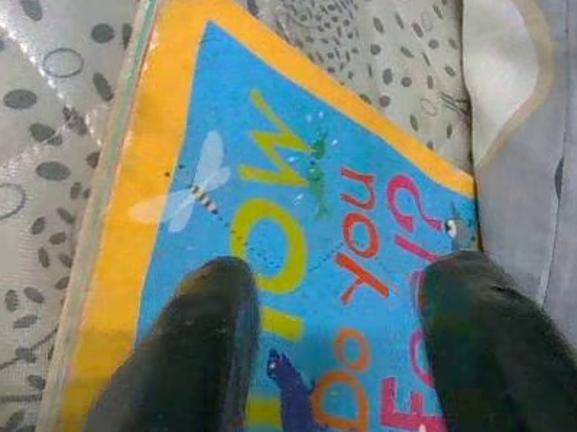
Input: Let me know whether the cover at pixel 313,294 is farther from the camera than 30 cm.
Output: no
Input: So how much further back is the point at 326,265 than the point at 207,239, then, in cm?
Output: By about 2.9 cm.
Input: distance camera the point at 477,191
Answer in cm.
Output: Maybe 28.8 cm.
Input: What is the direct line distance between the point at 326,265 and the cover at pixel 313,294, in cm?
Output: Close to 1.2 cm.
